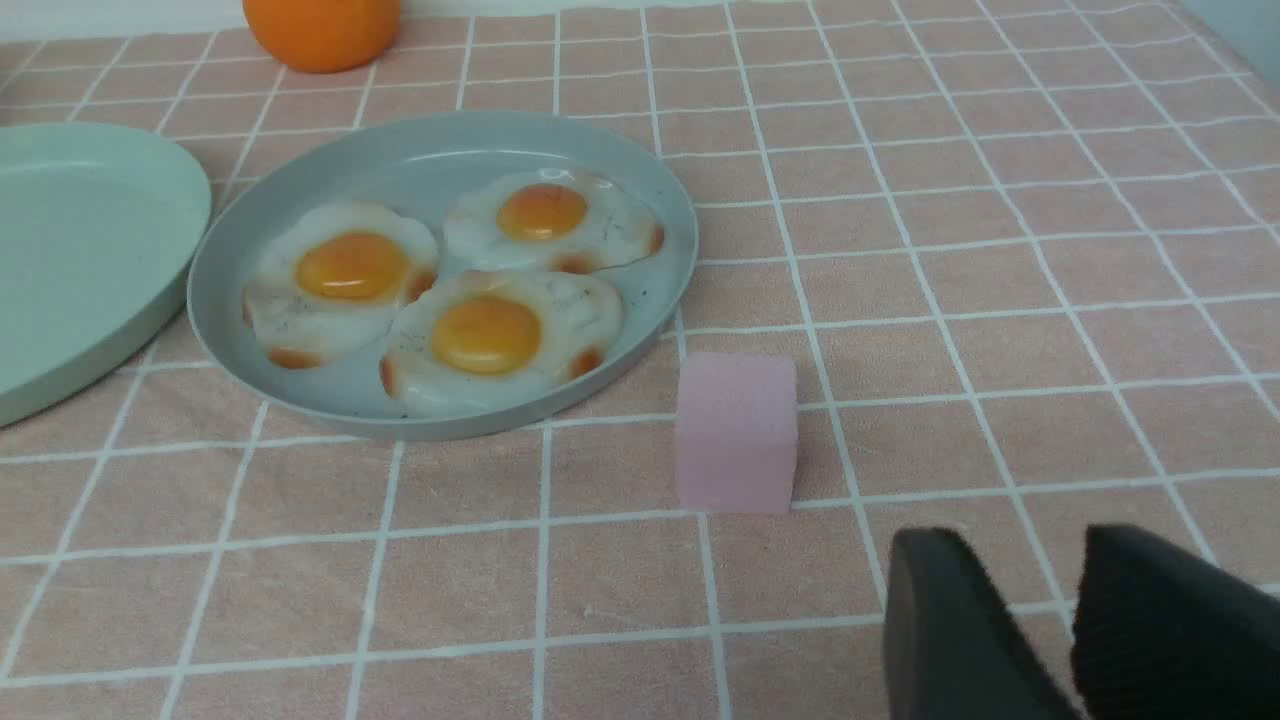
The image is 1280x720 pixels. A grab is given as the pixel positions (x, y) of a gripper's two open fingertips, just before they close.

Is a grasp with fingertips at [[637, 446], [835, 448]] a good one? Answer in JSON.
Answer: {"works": true}

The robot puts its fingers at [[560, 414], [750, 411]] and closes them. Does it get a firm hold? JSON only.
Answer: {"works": false, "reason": "finger_hits_object"}

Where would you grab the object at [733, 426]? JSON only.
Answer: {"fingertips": [[641, 449], [827, 456]]}

